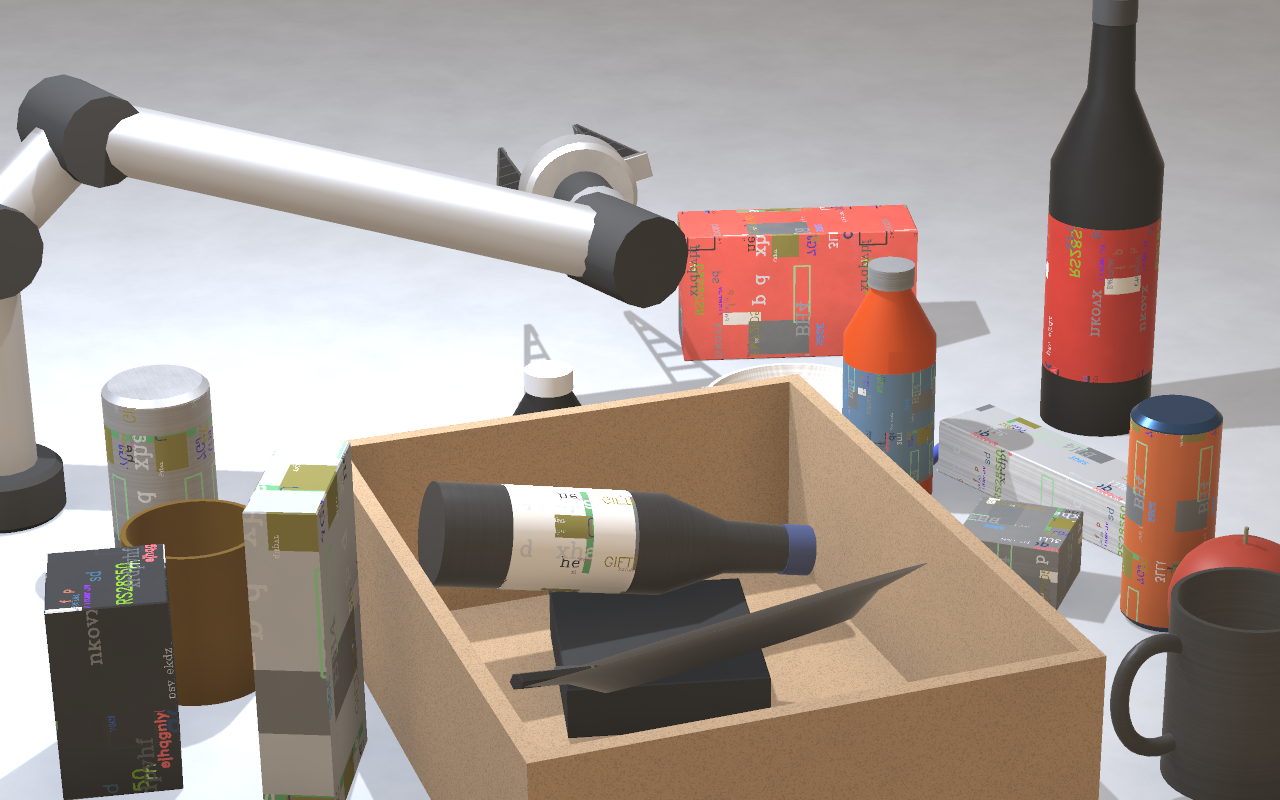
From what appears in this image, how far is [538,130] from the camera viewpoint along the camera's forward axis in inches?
104.26

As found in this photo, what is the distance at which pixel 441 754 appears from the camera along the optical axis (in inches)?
58.65

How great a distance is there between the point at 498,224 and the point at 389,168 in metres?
0.08

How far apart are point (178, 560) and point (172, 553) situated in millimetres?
81

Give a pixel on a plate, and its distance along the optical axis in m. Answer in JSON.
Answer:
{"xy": [729, 637], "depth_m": 1.423}

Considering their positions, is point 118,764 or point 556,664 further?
point 556,664

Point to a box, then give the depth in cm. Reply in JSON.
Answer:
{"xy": [1032, 542], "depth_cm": 171.9}

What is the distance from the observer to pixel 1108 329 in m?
1.94

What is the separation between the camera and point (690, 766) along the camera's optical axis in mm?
1355

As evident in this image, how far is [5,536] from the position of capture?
1844 mm

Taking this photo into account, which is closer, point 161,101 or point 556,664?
point 556,664

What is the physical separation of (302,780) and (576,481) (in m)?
0.31

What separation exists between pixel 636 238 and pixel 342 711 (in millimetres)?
406

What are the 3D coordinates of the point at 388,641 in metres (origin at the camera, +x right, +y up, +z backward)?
(-0.138, -0.133, -1.576)

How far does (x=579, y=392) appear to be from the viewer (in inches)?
80.96

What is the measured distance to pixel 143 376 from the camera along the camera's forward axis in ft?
5.80

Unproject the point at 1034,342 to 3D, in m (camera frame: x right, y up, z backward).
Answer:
(0.294, 0.043, -2.135)

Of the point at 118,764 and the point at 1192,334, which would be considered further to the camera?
the point at 1192,334

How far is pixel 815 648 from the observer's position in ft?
5.51
